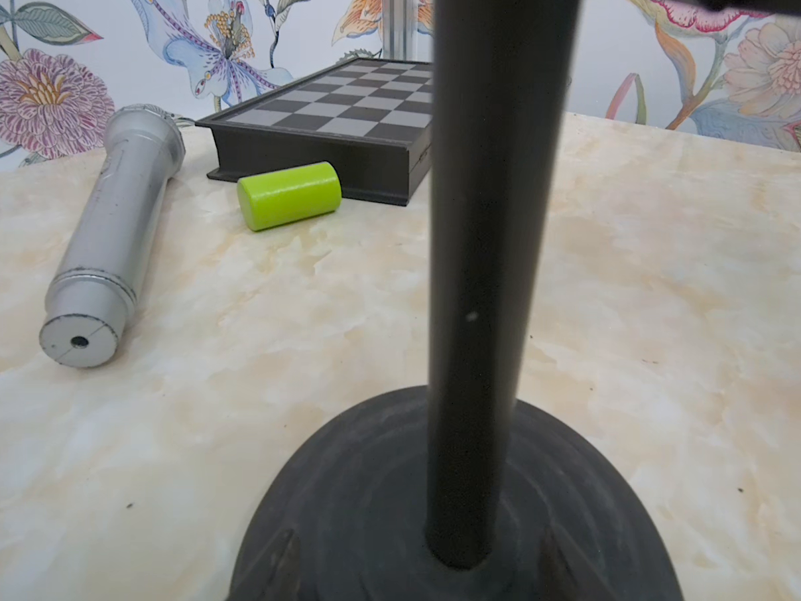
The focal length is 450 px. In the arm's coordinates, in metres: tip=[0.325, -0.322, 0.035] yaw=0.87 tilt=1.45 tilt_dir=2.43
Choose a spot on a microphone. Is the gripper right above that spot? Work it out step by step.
Microphone: pixel (114, 209)
Spot straight below the gripper: (422, 553)
Error right in the image: about -0.154 m
Error up in the image: about 0.159 m
Image right, in the arm's axes = (cos(yaw), sin(yaw)) = (cos(0.87), sin(0.87)) = (0.645, 0.764)
Image up, in the arm's axes = (-sin(yaw), cos(yaw)) = (-0.764, 0.645)
Move = error right * image right + error up * image up = -0.154 * (0.645, 0.764) + 0.159 * (-0.764, 0.645) = (-0.221, -0.015) m
Goal = tip + move = (0.325, -0.322) + (-0.221, -0.015) = (0.104, -0.337) m
Distance to move = sqrt((-0.221)^2 + (-0.015)^2) = 0.222 m
Lined up (within 0.02 m)? 0.222 >= 0.02, so no
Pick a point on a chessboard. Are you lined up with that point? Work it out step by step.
Chessboard: pixel (343, 112)
Spot straight below the gripper: (422, 553)
Error right in the image: about -0.061 m
Error up in the image: about 0.322 m
Image right, in the arm's axes = (cos(yaw), sin(yaw)) = (cos(0.87), sin(0.87)) = (0.645, 0.764)
Image up, in the arm's axes = (-sin(yaw), cos(yaw)) = (-0.764, 0.645)
Move = error right * image right + error up * image up = -0.061 * (0.645, 0.764) + 0.322 * (-0.764, 0.645) = (-0.285, 0.161) m
Goal = tip + move = (0.325, -0.322) + (-0.285, 0.161) = (0.040, -0.161) m
Distance to move = sqrt((-0.285)^2 + 0.161^2) = 0.327 m
Lined up (within 0.02 m)? 0.327 >= 0.02, so no
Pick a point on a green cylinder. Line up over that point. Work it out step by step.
Green cylinder: pixel (290, 195)
Spot straight below the gripper: (422, 553)
Error right in the image: about -0.078 m
Error up in the image: about 0.206 m
Image right, in the arm's axes = (cos(yaw), sin(yaw)) = (cos(0.87), sin(0.87)) = (0.645, 0.764)
Image up, in the arm's axes = (-sin(yaw), cos(yaw)) = (-0.764, 0.645)
Move = error right * image right + error up * image up = -0.078 * (0.645, 0.764) + 0.206 * (-0.764, 0.645) = (-0.208, 0.073) m
Goal = tip + move = (0.325, -0.322) + (-0.208, 0.073) = (0.117, -0.249) m
Distance to move = sqrt((-0.208)^2 + 0.073^2) = 0.220 m
Already lined up (within 0.02 m)? 0.220 >= 0.02, so no
